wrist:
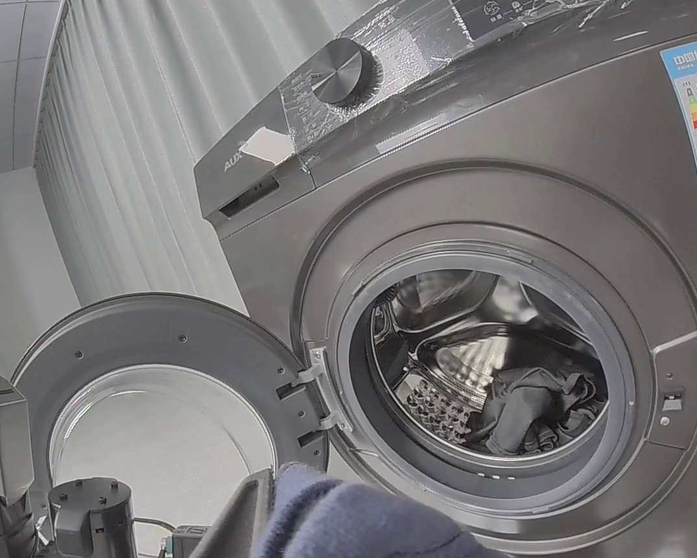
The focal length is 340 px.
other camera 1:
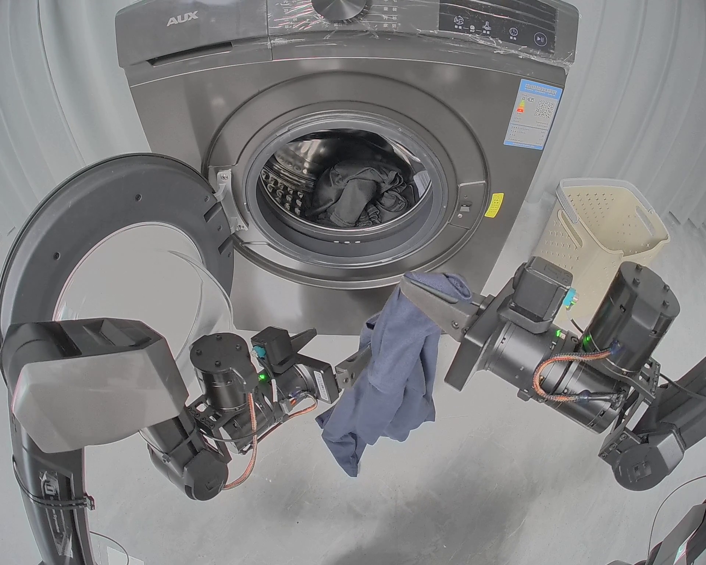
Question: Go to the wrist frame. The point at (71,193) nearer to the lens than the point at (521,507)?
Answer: No

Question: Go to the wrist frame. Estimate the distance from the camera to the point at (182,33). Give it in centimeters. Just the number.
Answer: 102.9

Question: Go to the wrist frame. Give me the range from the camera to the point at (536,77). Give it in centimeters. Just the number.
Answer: 20.6

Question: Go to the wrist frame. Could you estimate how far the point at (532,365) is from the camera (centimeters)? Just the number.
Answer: 57.1

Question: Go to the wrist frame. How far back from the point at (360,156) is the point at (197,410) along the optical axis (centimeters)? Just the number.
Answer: 5.7

